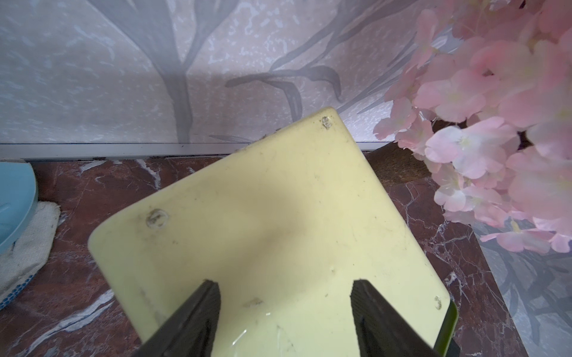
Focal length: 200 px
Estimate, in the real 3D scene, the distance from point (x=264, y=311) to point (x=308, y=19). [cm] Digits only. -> 25.8
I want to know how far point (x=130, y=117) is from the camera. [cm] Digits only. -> 28.6
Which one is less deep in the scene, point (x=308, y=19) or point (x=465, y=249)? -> point (x=308, y=19)
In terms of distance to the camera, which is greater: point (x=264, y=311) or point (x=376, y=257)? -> point (x=376, y=257)
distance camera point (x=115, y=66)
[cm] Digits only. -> 21.5
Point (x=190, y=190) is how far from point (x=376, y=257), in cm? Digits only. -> 13.3
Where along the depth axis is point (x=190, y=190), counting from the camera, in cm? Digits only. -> 10.9
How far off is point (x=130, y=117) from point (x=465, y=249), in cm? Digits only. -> 82.4
